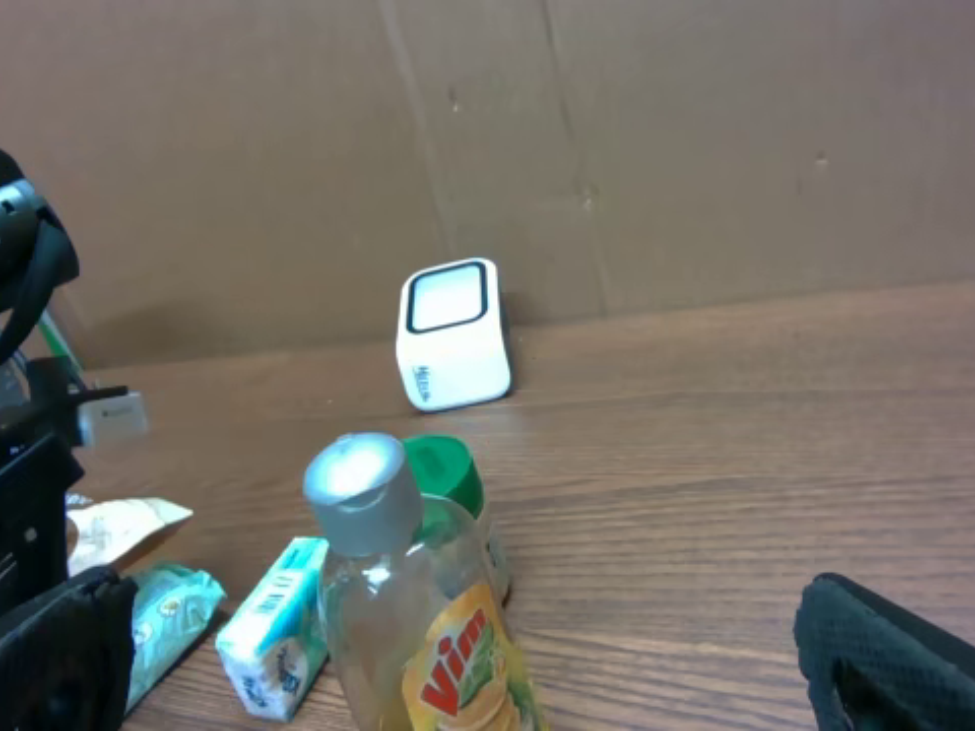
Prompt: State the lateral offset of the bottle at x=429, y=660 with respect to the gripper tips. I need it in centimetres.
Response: left by 1.7 centimetres

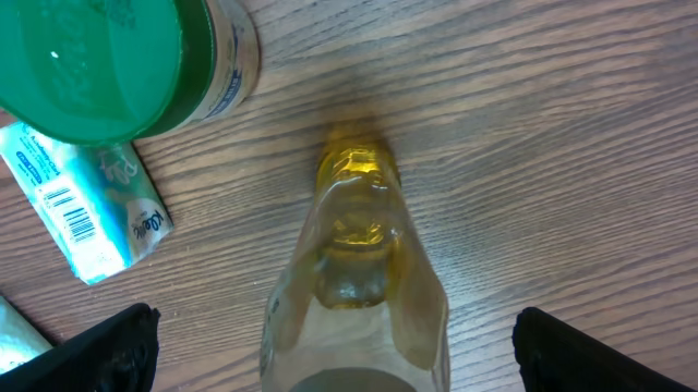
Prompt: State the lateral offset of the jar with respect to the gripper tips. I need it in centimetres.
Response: left by 6.4 centimetres

